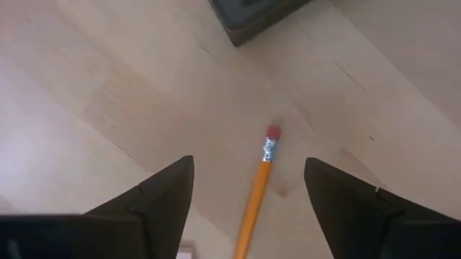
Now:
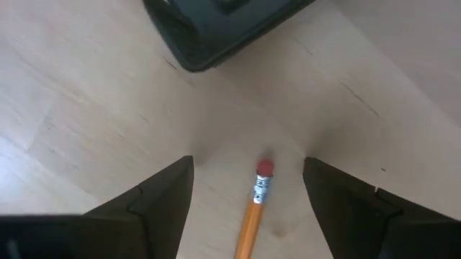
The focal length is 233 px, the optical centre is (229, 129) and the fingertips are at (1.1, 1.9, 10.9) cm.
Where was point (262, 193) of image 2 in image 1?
[270, 153]
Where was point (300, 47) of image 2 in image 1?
[304, 35]
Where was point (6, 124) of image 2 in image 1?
[65, 91]
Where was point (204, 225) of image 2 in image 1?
[220, 182]
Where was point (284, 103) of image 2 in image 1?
[290, 78]
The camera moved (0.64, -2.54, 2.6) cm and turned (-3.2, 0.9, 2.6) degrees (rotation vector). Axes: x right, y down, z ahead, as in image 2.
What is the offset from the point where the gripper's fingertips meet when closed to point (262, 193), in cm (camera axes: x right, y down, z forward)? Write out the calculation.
Same point in image 1: (270, 153)
Lens distortion: small
Without the rotation = (270, 153) rotated by (3.2, -0.9, -2.6) degrees = (267, 138)
Disparity in y = 138 − 193 = -55 px
Pixels from centre = 138 − 129 = 9 px
Depth = (focal length × move down − pixels from centre × move ahead) / disparity = (233 × (-2.54) − 9 × 2.6) / (-55) = (-591.82 − 23.4) / (-55) = -615.22 / (-55) = 11.2 cm
Right of the camera = (x − centre x) × depth / focal length = (262 − 229) × 11.2 / 233 = 1.6 cm
Down from the camera = (y − centre y) × depth / focal length = (193 − 129) × 11.2 / 233 = 3.1 cm
Offset = (right, down, depth) − fingertips = (1.6, 3.1, 11.2) − (1.1, 1.9, 10.9) = (0.5, 1.2, 0.3) cm
Would the fingertips close on that exact spot? maybe
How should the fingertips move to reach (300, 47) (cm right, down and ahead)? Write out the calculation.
Same point in image 1: (304, 35)
Lens distortion: small
Without the rotation = (304, 35) rotated by (3.2, -0.9, -2.6) degrees = (297, 17)
Disparity in y = 17 − 47 = -30 px
Pixels from centre = 17 − 129 = -112 px
Depth = (focal length × move down − pixels from centre × move ahead) / disparity = (233 × (-2.54) − (-112) × 2.6) / (-30) = (-591.82 − (-291.2)) / (-30) = -300.62 / (-30) = 10.0 cm
Right of the camera = (x − centre x) × depth / focal length = (300 − 229) × 10.0 / 233 = 3.0 cm
Down from the camera = (y − centre y) × depth / focal length = (47 − 129) × 10.0 / 233 = -3.5 cm
Offset = (right, down, depth) − fingertips = (3.0, -3.5, 10.0) − (1.1, 1.9, 10.9) = (1.9, -5.4, -0.9) cm
Would the fingertips close on that exact spot? no
